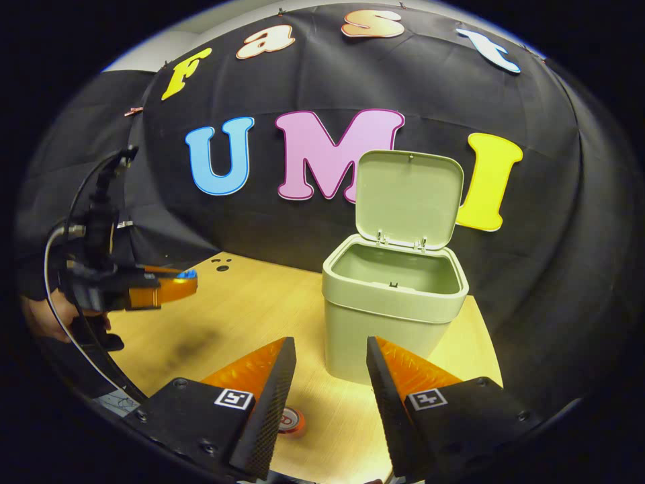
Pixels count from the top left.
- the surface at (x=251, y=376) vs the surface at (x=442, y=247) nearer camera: The surface at (x=251, y=376)
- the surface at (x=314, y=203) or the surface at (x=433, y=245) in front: The surface at (x=433, y=245)
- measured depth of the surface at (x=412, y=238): 39.3 cm
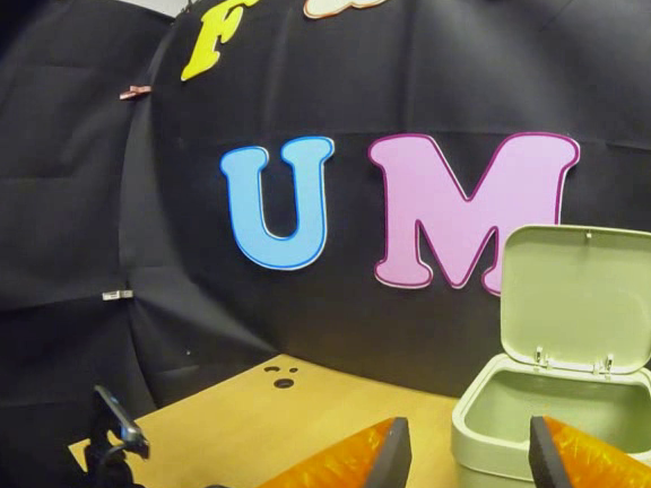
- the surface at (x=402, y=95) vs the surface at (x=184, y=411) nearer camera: The surface at (x=402, y=95)
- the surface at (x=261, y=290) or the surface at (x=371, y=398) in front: The surface at (x=371, y=398)
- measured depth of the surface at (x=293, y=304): 86.2 cm
